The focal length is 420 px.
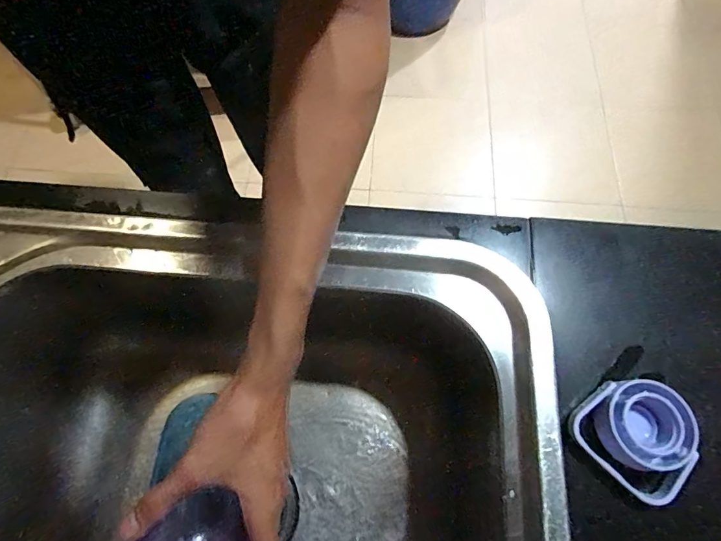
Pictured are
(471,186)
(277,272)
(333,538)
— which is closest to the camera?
(277,272)

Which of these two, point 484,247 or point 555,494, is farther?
point 484,247

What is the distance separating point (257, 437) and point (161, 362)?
0.276 metres

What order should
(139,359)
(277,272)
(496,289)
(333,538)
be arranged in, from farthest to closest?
(139,359) → (333,538) → (496,289) → (277,272)

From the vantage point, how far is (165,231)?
38.3 centimetres

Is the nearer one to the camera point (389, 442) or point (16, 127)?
point (389, 442)

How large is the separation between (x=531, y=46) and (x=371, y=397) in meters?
1.965

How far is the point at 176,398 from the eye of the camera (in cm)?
50.1

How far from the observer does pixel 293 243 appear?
11.19 inches

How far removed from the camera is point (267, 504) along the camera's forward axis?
29.8 centimetres

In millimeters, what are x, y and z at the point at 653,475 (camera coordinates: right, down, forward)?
(209, 146, 303)

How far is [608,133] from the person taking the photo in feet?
5.063

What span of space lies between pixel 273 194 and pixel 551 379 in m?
0.253

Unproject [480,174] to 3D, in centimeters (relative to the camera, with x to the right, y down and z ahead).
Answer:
(42.7, -34.1, 149.8)

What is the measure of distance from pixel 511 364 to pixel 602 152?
4.964 feet

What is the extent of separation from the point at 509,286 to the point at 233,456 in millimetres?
254

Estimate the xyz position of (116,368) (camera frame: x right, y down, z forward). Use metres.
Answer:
(-0.287, 0.114, 0.490)

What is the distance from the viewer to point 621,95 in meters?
1.585

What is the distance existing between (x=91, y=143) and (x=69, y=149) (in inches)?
3.43

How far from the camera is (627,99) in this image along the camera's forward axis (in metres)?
1.592

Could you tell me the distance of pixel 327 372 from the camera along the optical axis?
50.4 centimetres

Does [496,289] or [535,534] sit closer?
[535,534]

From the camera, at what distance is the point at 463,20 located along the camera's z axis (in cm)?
162.9
